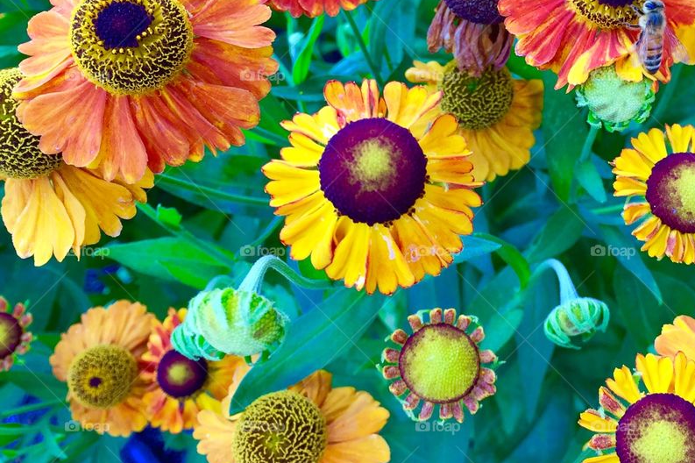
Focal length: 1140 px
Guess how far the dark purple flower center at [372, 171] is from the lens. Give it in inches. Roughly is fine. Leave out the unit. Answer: 8
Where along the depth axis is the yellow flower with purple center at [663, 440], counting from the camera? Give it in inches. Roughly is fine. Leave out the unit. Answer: 8
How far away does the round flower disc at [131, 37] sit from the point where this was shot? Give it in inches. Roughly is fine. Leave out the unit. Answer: 8
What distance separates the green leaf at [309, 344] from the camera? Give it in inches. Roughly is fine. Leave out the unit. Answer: 9
